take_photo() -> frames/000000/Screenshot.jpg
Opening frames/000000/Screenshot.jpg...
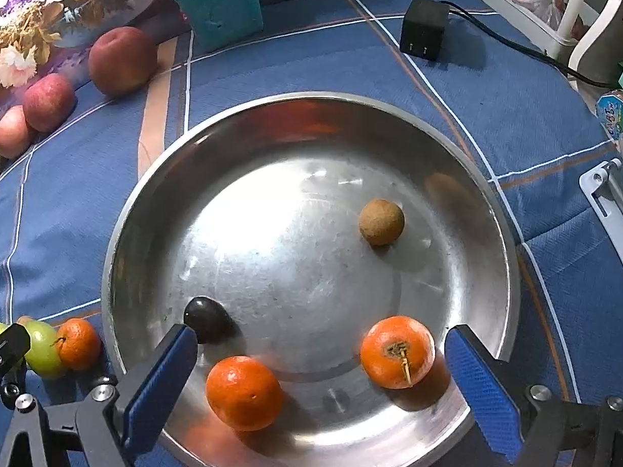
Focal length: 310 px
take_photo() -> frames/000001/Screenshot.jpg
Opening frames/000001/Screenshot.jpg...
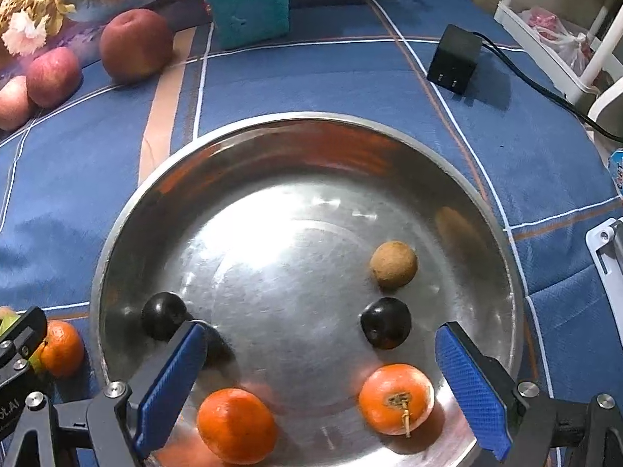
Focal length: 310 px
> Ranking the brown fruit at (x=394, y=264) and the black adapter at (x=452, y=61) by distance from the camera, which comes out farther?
black adapter
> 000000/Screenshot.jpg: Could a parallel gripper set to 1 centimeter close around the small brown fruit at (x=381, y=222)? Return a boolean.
false
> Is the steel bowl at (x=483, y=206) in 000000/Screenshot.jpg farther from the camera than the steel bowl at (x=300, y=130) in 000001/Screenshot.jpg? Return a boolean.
false
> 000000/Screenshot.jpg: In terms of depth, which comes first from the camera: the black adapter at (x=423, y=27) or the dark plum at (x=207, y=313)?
dark plum
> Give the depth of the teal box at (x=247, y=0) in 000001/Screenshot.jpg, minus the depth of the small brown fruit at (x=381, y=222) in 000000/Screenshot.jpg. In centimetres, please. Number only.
4.9
